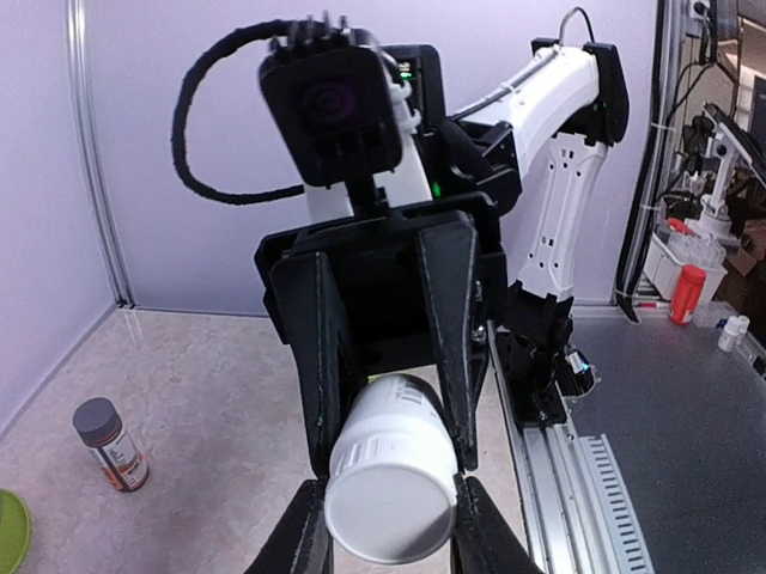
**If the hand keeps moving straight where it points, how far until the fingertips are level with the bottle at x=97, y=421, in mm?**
190 millimeters

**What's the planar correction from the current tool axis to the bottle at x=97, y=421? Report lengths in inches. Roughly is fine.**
left by 11 inches / down by 7 inches

